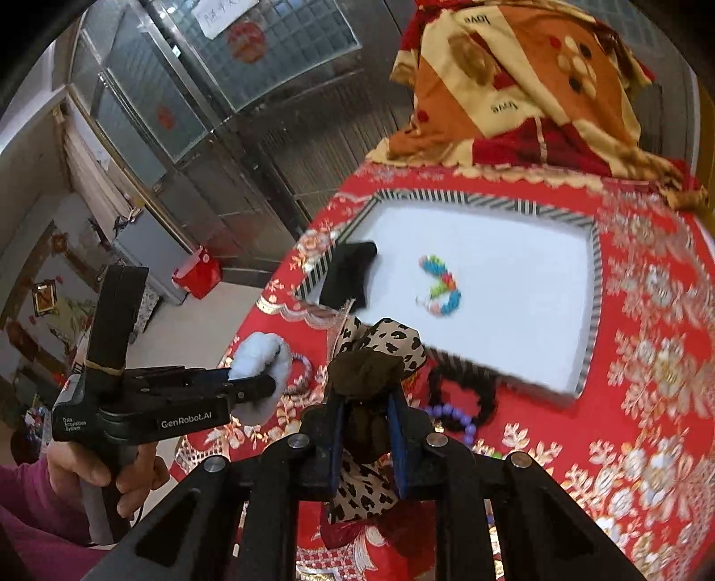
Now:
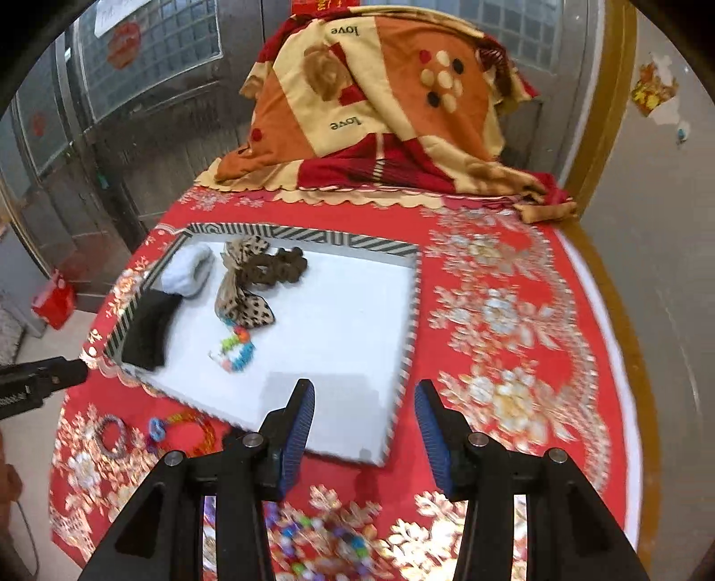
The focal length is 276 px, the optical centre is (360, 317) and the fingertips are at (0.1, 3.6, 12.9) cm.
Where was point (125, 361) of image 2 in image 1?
[321, 303]
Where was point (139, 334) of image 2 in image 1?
[337, 280]
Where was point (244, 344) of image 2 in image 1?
[451, 291]
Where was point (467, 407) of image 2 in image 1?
[635, 367]
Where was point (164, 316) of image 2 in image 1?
[362, 266]
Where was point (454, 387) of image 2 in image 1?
[627, 347]
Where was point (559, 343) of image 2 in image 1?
[702, 324]
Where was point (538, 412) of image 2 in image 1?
[685, 383]
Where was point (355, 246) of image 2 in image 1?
[542, 216]
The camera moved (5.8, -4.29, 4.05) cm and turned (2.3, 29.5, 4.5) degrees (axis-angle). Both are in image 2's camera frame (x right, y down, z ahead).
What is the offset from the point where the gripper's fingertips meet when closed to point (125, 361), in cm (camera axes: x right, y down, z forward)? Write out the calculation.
Match in image 1: (321, 303)
Lens distortion: too large to triangulate
Depth by eye ≈ 21.4 cm
Right of the camera ≈ -25.4 cm
Down from the camera ≈ 4.8 cm
Offset = (right, down, depth) - fingertips = (-25.4, 4.8, 21.4) - (0.1, 3.6, 12.9) = (-25.5, 1.2, 8.5) cm
Would closing now pinch that exact spot? no
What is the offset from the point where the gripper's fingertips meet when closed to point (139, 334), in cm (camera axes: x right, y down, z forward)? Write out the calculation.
Match in image 1: (337, 280)
Lens distortion: too large to triangulate
Depth by eye ≈ 22.7 cm
Right of the camera ≈ -23.9 cm
Down from the camera ≈ 1.9 cm
Offset = (right, down, depth) - fingertips = (-23.9, 1.9, 22.7) - (0.1, 3.6, 12.9) = (-24.0, -1.7, 9.8) cm
Would closing now pinch that exact spot? no
